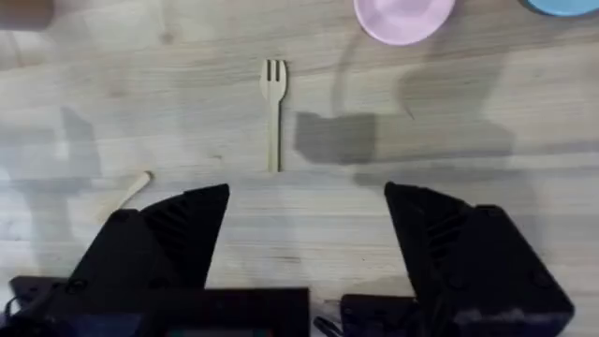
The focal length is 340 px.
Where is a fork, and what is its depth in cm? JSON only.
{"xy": [272, 107], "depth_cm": 33.5}
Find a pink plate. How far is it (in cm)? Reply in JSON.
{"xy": [403, 17], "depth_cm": 27.9}
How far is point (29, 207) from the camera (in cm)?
46.5
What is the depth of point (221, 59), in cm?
33.4
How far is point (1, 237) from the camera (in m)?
0.497
